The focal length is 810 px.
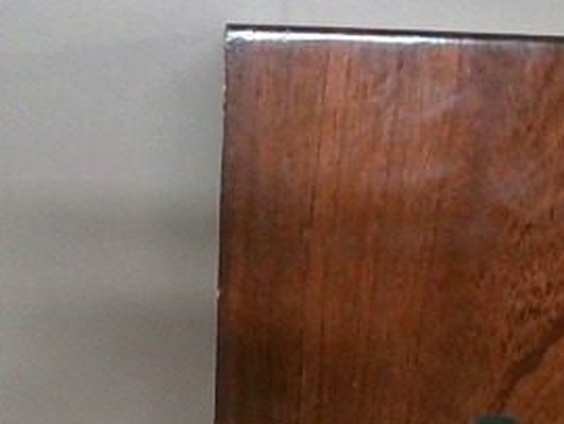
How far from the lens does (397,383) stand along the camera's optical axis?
35.6cm

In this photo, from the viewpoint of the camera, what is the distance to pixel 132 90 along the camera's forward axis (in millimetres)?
527

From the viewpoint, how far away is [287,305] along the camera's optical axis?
345 millimetres

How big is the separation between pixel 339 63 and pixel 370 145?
0.036 metres

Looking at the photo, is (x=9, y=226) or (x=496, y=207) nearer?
(x=496, y=207)

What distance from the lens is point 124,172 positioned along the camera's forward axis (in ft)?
1.767

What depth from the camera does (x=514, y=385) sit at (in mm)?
360

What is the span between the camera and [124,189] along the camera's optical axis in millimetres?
541

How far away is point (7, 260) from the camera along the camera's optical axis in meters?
0.546

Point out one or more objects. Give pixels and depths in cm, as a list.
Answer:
- dark reddish-brown wooden box (506, 339): 35.5 cm

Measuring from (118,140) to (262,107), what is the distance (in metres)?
0.231

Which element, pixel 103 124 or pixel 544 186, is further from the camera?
pixel 103 124

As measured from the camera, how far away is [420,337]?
352 millimetres

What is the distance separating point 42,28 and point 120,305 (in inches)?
7.65

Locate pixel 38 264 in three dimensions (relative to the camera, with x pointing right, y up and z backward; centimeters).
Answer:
(-16.7, -3.6, -54.8)

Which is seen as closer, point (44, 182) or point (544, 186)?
point (544, 186)

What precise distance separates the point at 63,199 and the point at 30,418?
0.162 m

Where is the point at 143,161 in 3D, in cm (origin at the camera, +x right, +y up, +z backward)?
(-9.3, 3.4, -53.8)
